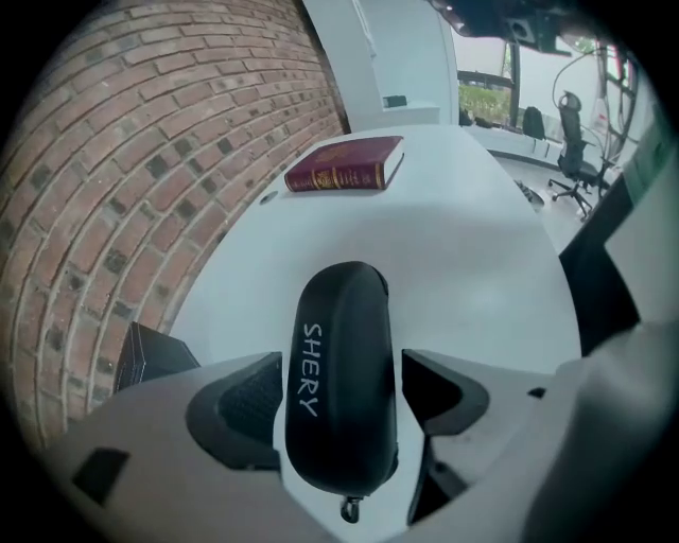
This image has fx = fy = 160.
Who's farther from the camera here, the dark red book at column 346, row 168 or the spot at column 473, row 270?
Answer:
The dark red book at column 346, row 168
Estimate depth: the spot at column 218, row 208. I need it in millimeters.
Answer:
Approx. 330 mm
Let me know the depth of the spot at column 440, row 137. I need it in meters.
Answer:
Approx. 0.323 m
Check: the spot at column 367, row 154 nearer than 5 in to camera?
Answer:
Nope
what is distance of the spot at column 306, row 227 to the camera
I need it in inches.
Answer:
Approx. 9.7 in
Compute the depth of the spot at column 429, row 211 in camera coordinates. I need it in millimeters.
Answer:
Approx. 188 mm
